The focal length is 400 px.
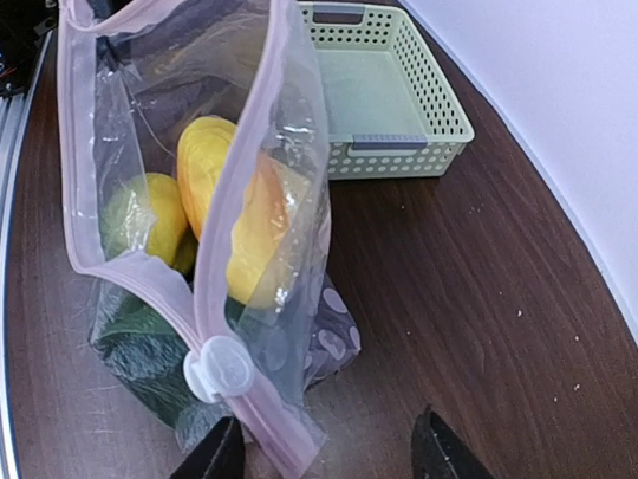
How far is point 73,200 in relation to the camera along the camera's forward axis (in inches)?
5.94

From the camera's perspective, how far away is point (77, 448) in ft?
0.933

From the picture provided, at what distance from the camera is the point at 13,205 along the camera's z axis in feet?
1.286

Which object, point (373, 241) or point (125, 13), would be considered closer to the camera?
point (125, 13)

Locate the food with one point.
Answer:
[256,237]

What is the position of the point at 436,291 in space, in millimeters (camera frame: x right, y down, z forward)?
(123, 55, 406)

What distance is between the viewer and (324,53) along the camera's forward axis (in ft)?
1.910

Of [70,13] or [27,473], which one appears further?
[27,473]

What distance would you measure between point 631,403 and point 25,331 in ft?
2.246

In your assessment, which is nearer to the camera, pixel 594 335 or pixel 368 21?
pixel 594 335

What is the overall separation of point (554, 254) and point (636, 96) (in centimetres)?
23.0

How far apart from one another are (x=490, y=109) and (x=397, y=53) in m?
0.173

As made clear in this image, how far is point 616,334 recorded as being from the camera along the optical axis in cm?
40.1

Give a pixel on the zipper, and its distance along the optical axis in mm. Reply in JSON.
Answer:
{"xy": [69, 151], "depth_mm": 145}

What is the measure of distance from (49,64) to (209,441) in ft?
2.313

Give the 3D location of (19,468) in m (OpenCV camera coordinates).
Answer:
(-0.280, 0.219, 0.260)

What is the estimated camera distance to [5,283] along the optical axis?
1.134 feet

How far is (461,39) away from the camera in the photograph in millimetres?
636

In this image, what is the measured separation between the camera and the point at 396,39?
22.60 inches

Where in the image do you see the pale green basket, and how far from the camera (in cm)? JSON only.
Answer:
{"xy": [385, 92], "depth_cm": 54.9}
